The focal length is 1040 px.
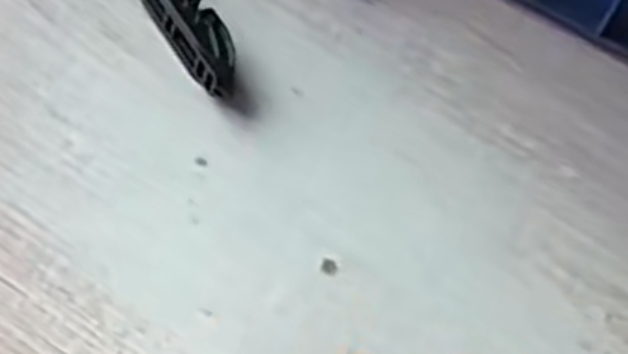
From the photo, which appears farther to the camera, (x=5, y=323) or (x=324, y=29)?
(x=324, y=29)

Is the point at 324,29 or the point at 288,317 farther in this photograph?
the point at 324,29

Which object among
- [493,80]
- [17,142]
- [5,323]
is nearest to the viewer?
[5,323]

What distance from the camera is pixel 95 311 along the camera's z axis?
1.222 feet

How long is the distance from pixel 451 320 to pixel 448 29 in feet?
0.45

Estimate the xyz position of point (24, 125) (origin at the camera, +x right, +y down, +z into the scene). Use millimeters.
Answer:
(-116, -20, 409)

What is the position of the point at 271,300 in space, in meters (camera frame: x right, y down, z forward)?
(-0.016, 0.045, 0.387)

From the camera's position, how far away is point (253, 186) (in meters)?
0.41

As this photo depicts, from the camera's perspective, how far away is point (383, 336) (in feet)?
1.26

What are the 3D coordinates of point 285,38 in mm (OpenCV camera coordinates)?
(-12, -60, 448)

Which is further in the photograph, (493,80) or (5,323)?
(493,80)

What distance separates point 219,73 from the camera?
42.1 cm

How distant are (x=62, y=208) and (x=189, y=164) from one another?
0.05 m

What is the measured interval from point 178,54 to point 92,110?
0.04 m

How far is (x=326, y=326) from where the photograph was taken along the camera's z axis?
38.4 cm

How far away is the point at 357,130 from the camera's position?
43.1cm

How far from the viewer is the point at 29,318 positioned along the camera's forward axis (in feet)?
1.20

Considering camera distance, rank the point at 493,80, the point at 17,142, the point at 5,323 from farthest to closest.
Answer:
the point at 493,80 → the point at 17,142 → the point at 5,323

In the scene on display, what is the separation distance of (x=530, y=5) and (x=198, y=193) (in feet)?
0.58

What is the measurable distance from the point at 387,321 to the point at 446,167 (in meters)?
0.07

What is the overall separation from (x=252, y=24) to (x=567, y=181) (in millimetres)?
145

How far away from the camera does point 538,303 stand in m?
0.40

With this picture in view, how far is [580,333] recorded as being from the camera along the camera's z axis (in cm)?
39.9
